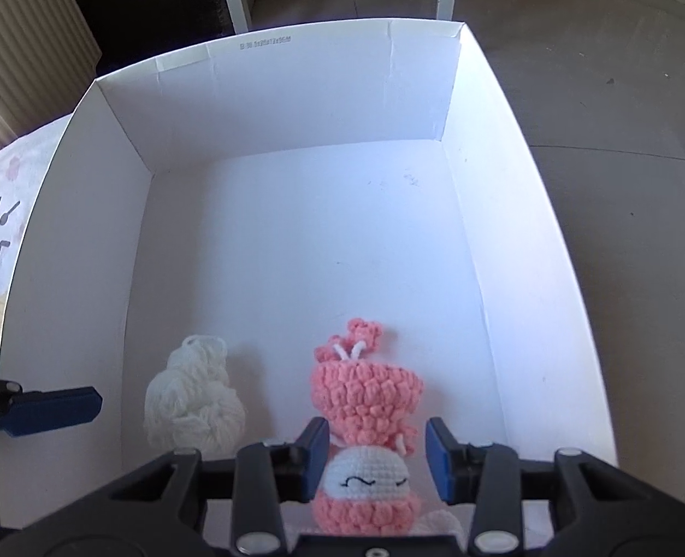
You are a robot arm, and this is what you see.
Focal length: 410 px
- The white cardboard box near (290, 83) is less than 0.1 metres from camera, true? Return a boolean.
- False
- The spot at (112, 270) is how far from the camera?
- 26.0 centimetres or so.
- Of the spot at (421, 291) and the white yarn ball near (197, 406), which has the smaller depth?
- The closer one is the white yarn ball near (197, 406).
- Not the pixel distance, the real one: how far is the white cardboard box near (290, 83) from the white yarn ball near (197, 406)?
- Approximately 21.9 centimetres.
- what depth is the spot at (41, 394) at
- Roughly 13.5 centimetres from the viewpoint.
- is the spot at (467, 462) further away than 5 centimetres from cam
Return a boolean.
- True
